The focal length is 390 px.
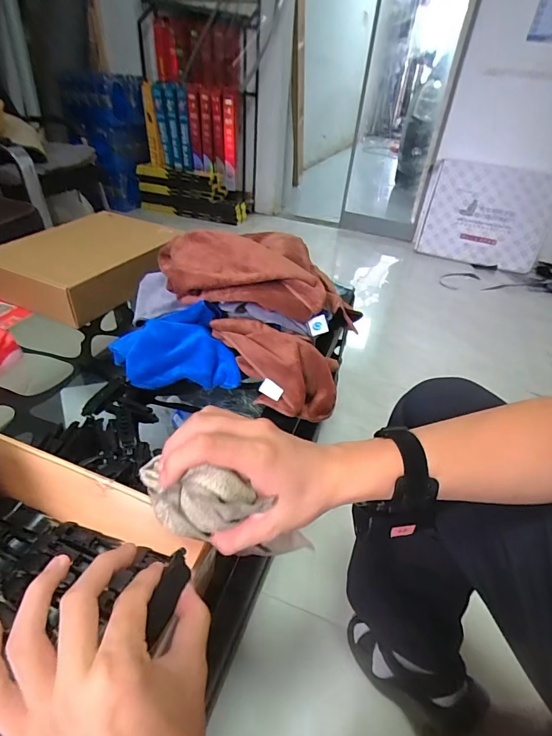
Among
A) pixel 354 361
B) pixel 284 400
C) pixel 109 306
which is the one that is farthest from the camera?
pixel 354 361

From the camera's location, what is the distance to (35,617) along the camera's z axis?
0.700ft

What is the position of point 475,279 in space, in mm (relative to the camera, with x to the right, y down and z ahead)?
(1208, -537, 2375)

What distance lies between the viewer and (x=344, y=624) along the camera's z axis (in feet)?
2.447

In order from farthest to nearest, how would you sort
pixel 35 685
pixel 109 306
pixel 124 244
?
1. pixel 124 244
2. pixel 109 306
3. pixel 35 685

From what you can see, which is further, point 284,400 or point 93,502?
point 284,400

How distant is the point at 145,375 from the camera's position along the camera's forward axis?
0.601 metres

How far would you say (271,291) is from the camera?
62.6 centimetres

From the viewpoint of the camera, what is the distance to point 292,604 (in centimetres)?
75.5

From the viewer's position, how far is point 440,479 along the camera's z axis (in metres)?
0.341

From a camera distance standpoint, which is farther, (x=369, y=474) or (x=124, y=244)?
(x=124, y=244)

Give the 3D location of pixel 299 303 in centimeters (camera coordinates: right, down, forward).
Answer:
(3.9, -10.7, 65.0)

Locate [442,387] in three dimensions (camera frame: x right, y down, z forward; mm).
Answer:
(202, 24, 477)

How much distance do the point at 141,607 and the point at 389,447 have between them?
0.695 ft

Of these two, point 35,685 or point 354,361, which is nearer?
point 35,685

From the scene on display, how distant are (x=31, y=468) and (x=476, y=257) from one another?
8.907 feet

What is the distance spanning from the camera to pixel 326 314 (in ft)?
2.283

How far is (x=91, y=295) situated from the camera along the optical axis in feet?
2.727

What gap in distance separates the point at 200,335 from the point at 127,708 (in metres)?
0.488

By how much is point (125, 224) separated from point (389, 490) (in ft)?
3.345

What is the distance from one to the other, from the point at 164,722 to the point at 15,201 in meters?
2.206

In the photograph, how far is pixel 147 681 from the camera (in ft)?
0.646

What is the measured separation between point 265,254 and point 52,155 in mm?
2025
